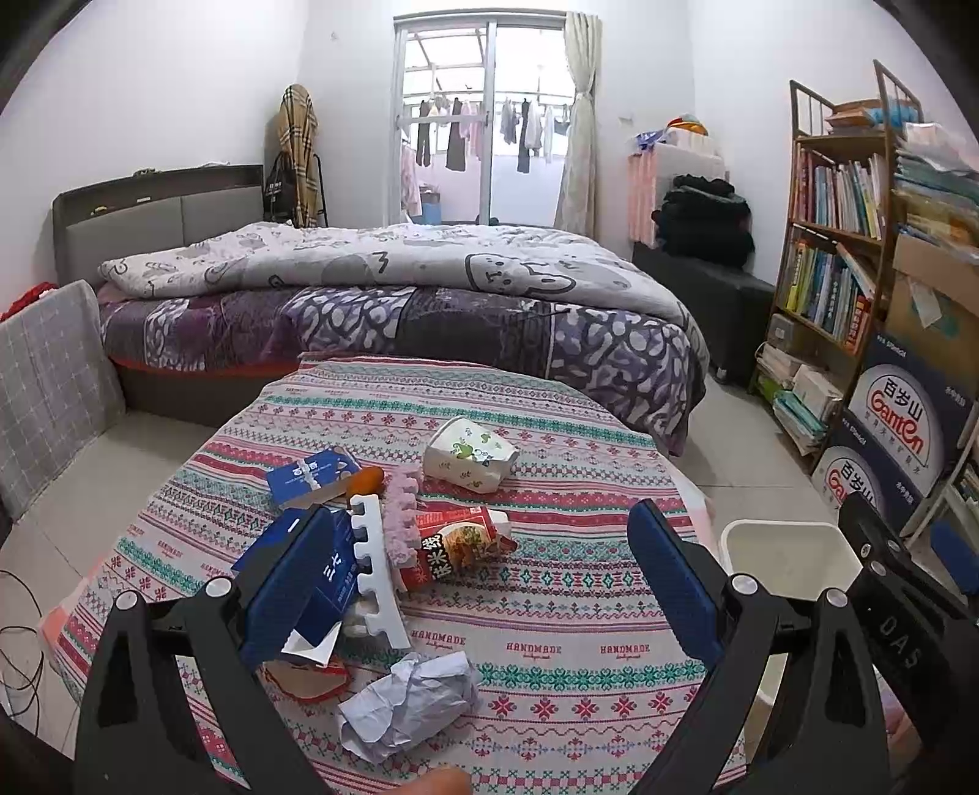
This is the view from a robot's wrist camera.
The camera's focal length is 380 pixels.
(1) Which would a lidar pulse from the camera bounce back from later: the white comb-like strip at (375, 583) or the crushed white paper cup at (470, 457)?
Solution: the crushed white paper cup
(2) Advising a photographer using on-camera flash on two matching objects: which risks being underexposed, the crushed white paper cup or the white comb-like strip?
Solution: the crushed white paper cup
